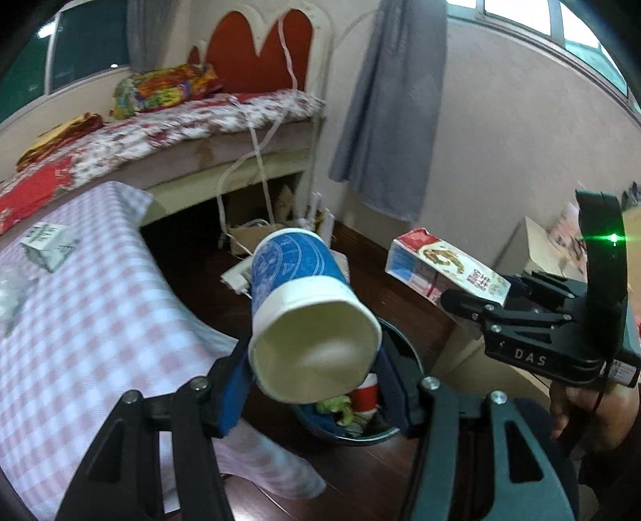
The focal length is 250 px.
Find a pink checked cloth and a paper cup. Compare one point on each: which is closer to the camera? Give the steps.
Pink checked cloth: at (105, 330), depth ≈ 14.5 cm
Paper cup: at (315, 342), depth ≈ 11.1 cm
Depths: 11.1 < 14.5
Closer: paper cup
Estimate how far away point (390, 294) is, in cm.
83.6
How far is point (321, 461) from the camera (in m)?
0.432
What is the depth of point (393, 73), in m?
0.414
